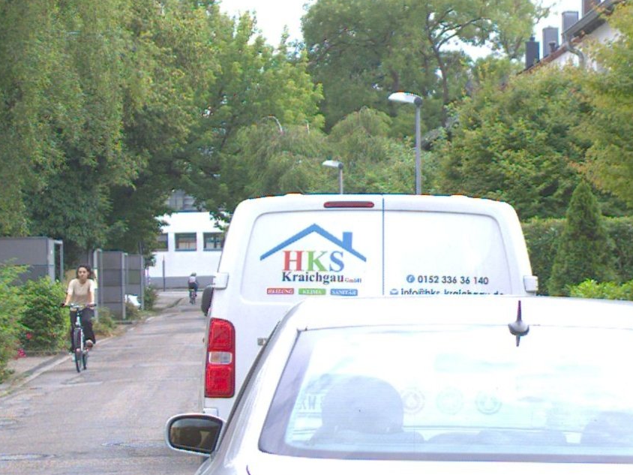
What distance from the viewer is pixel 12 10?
49.9 m

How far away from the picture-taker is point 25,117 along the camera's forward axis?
5017 cm

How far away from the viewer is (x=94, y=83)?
50127 millimetres

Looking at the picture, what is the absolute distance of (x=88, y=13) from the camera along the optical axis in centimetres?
5025

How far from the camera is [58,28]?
49.1 metres

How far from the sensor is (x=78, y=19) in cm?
5017

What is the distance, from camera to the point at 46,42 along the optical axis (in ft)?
161

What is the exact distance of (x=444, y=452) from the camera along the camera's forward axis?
557cm
